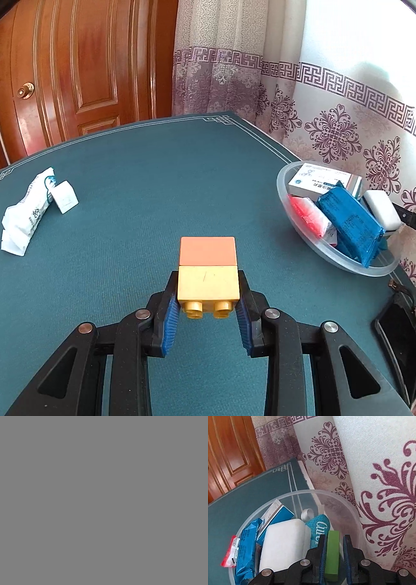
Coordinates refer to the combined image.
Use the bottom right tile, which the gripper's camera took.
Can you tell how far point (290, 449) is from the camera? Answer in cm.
About 53.6 cm.
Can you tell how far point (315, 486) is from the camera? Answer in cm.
About 36.2 cm.
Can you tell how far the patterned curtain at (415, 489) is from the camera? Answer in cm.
About 6.3 cm.
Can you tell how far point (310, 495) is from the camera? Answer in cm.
About 24.5 cm.
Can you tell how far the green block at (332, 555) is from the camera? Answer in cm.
About 12.3 cm.
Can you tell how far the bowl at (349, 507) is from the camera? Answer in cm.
About 17.9 cm.
